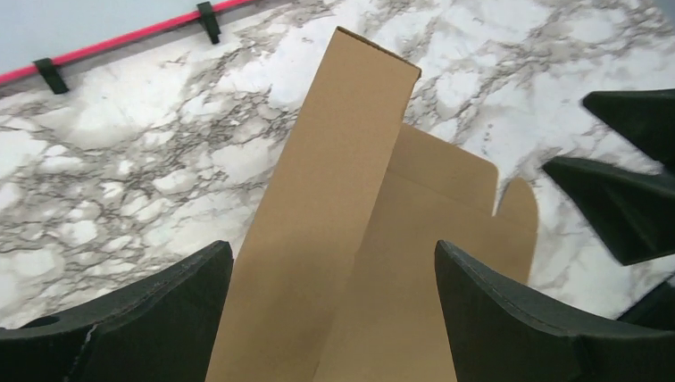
Measure the point at (250, 300) to the wall strip at pixel (326, 178), straight line.
(A) 0.119 m (B) 0.049 m (C) 0.077 m

C

Measure the point at (102, 31) to the point at (557, 69), straight line.
(A) 0.251 m (B) 0.526 m (C) 0.057 m (D) 0.120 m

B

Measure the point at (561, 269) to the point at (320, 183), straight line.
(A) 0.535 m (B) 0.364 m

B

